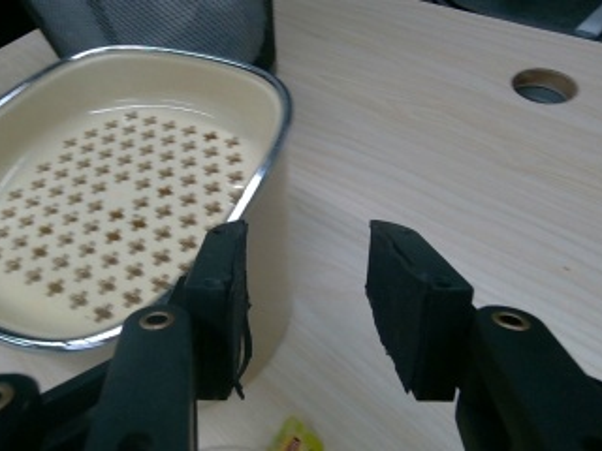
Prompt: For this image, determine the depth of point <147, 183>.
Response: The depth is 6.9 in.

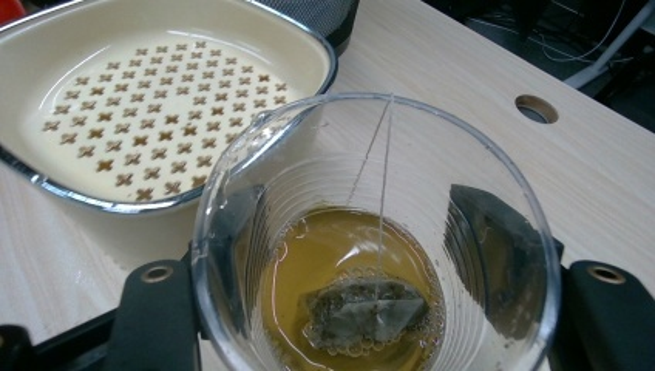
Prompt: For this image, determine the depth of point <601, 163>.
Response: The depth is 13.5 in.

